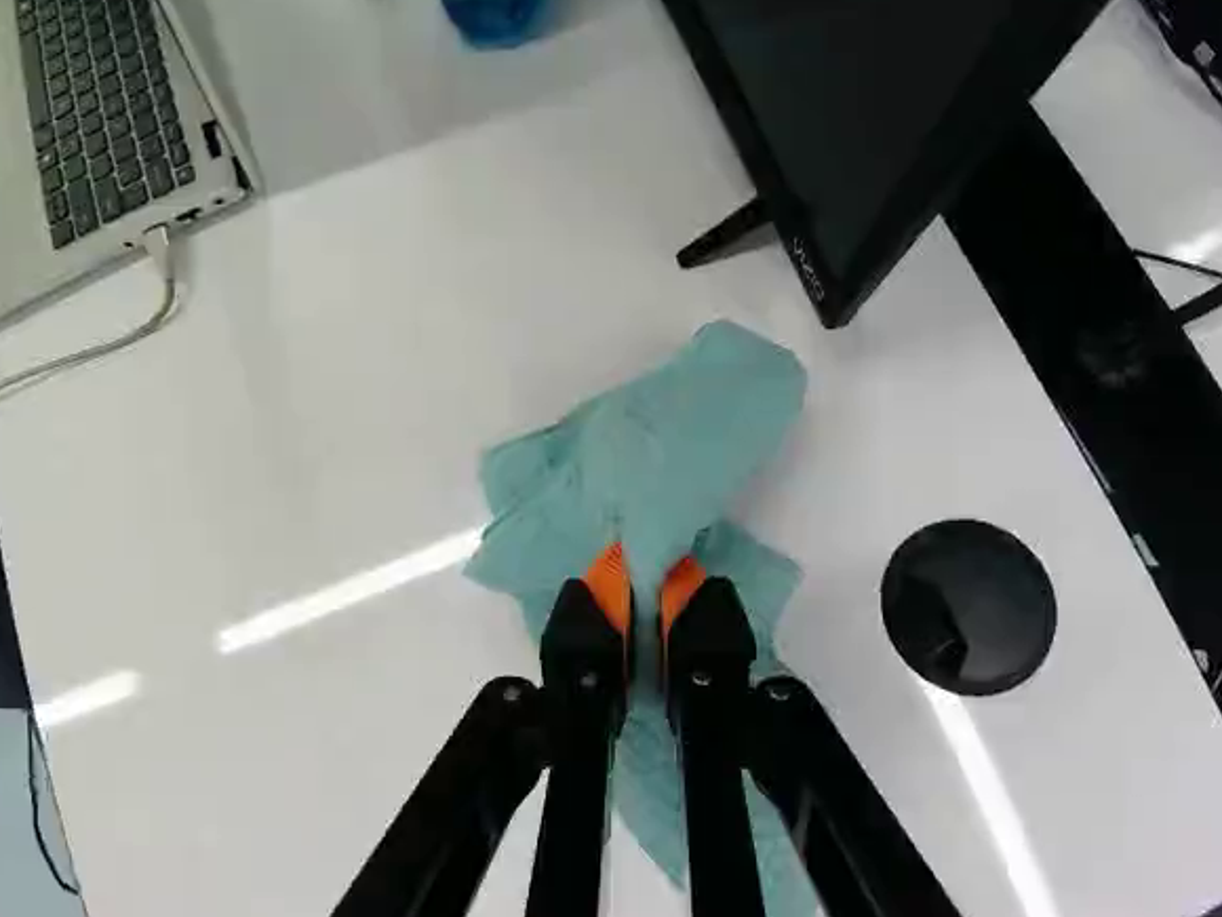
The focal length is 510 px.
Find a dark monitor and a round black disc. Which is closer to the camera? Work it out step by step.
Dark monitor: at (894, 98), depth ≈ 15.2 cm
Round black disc: at (970, 606), depth ≈ 26.2 cm
Depths: 15.2 < 26.2
Answer: dark monitor
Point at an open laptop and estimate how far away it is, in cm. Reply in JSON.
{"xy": [106, 110], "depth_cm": 31.3}
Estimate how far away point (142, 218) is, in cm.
30.2
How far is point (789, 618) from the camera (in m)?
0.265
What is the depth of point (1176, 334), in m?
0.280
